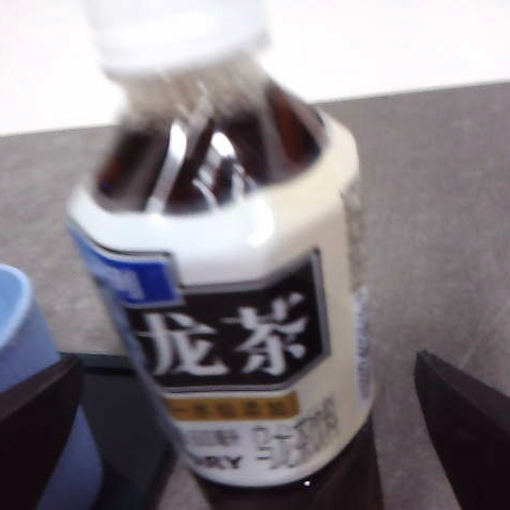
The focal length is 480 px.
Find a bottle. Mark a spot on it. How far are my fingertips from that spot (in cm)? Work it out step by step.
Where the fingertips would meet: pixel (252, 368), depth: about 12.3 cm
Bottle: pixel (217, 223), depth: about 8.9 cm
Ahead = object depth - fingertip depth = 8.9 - 12.3 = -3.4 cm
Right of the fingertips: about -0.7 cm
Down from the fingertips: about -3.5 cm
Straight-line distance = sqrt(ahead^2 + right^2 + down^2) = sqrt((-3.4)^2 + (-0.7)^2 + (-3.5)^2) = 4.9 cm
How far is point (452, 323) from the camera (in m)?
0.269
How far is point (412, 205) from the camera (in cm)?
37.0
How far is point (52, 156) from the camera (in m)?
0.601
